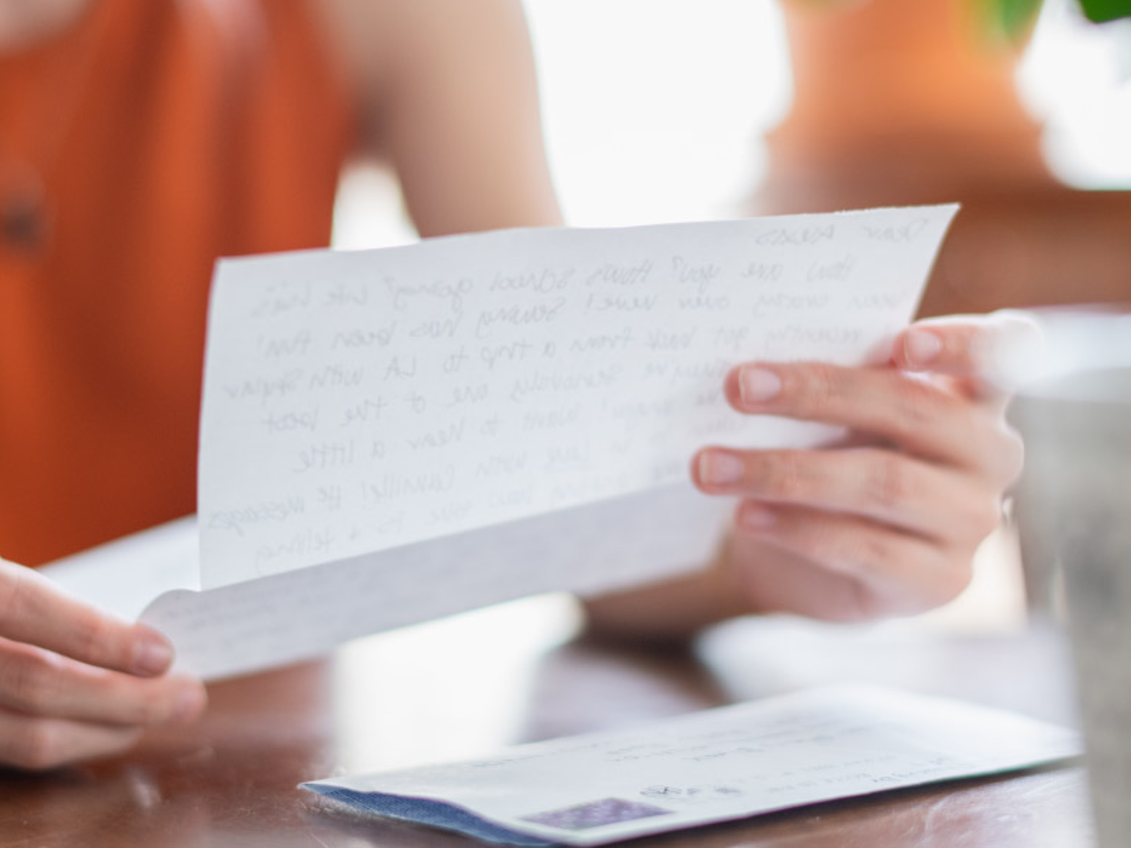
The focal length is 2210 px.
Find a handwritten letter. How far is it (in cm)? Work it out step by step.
Pixel: (514, 371)
Endpoints: (200, 454), (930, 259)
Size in the image = √((930 − 200)² + (454 − 259)²) = 756 px
Real size ≈ 20.5 cm
Distance = focal length × real size ÷ size in the image = 2210 × 20.5 ÷ 756 = 59.9 cm
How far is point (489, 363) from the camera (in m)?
0.596
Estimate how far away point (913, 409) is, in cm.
65.3
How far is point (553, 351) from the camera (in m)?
0.604
